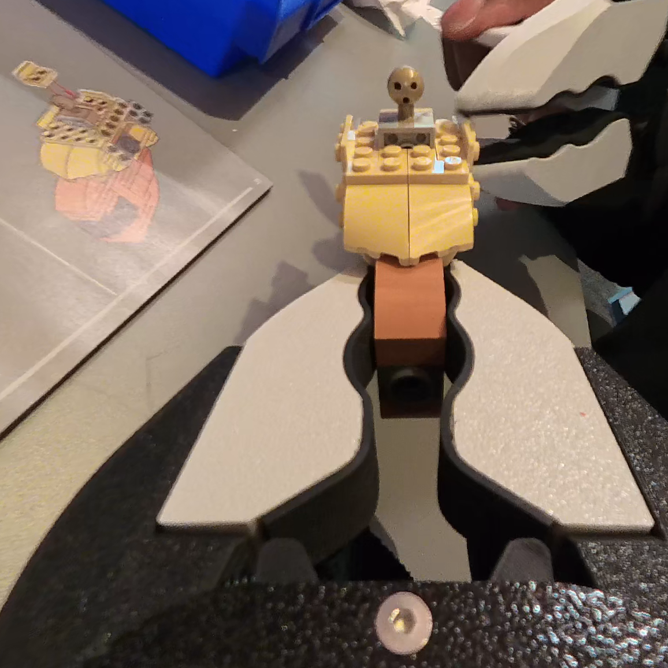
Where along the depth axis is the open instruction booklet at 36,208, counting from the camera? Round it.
6 in

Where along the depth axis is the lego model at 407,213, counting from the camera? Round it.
4 in

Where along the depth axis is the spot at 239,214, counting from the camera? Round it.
8 in

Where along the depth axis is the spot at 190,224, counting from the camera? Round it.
7 in

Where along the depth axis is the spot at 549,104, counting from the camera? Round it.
7 in

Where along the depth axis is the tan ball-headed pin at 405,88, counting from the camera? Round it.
5 in

